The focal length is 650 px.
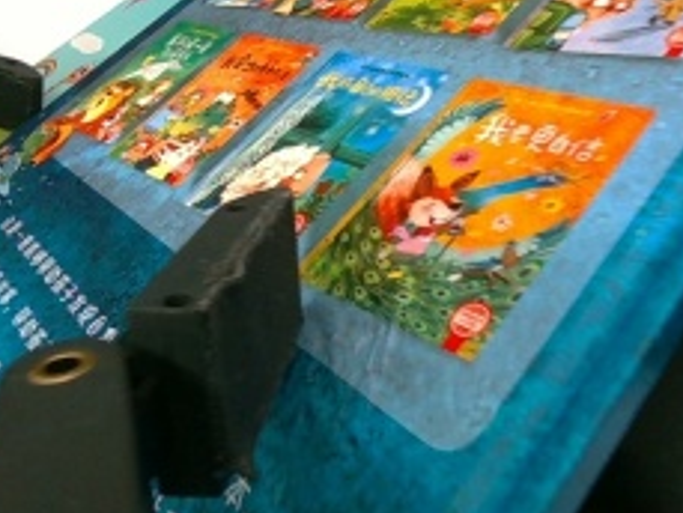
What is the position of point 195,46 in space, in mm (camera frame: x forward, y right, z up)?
(226, -48, 72)

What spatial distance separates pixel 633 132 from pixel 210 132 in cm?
12.3

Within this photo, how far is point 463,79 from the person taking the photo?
136 millimetres

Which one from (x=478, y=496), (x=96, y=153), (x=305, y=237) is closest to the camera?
(x=478, y=496)

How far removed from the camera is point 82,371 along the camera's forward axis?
7.1cm

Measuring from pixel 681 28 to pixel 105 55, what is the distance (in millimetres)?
229

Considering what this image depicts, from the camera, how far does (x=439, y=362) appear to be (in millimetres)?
85

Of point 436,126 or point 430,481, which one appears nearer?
point 430,481

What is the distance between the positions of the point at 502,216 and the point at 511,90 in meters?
0.039

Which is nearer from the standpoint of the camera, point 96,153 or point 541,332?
point 541,332

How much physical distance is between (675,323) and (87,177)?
174mm

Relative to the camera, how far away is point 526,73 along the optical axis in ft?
0.407

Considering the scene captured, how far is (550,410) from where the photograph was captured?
73 mm

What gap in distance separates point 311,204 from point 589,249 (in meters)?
0.061

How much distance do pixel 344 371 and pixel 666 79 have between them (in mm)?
68

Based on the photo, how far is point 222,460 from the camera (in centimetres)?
7.8

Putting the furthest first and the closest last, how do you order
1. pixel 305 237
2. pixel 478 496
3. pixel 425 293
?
pixel 305 237 > pixel 425 293 > pixel 478 496

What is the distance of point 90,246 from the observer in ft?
0.585

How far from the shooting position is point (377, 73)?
16.2 centimetres

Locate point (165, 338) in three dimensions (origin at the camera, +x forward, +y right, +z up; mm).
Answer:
(74, -18, -9)

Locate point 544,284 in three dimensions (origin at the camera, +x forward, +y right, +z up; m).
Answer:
(0.084, 0.027, -0.004)

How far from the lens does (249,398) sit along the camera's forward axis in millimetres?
83

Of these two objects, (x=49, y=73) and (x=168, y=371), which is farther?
(x=49, y=73)
